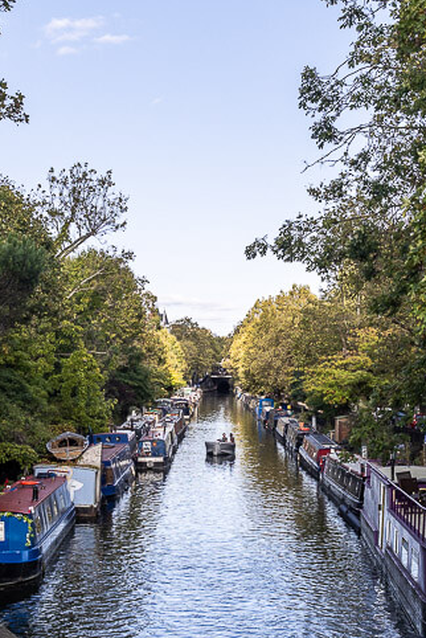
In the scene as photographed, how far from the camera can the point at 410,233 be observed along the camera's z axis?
19978 millimetres

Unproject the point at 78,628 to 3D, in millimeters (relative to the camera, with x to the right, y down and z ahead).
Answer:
(-4095, 9404, 28655)

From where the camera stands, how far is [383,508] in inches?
1477

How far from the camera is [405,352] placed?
88.5 ft

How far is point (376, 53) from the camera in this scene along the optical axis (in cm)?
2139

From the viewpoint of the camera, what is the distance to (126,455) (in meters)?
62.4

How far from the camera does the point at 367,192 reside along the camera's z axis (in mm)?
22646

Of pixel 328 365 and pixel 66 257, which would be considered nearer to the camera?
pixel 66 257

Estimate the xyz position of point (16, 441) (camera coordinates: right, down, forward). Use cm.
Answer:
(-941, 583, 4431)

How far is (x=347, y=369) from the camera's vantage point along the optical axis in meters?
66.7

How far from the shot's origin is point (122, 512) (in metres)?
50.7

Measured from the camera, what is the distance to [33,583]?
3291 centimetres

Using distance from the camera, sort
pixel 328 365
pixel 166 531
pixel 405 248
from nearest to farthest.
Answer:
pixel 405 248
pixel 166 531
pixel 328 365

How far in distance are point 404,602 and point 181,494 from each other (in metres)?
29.0

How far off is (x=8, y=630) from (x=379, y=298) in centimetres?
1403

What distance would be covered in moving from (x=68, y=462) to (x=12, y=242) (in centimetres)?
1516

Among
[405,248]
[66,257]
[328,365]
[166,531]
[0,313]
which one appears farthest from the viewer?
[328,365]

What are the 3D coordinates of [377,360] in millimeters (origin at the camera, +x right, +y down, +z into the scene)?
(9792, 2454, 54031)

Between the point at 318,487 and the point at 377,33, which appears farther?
the point at 318,487

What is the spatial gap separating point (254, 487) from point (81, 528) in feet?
61.3

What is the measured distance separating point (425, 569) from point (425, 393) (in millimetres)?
8943

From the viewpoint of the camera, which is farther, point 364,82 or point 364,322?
point 364,322

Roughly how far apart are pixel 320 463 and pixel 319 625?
1329 inches
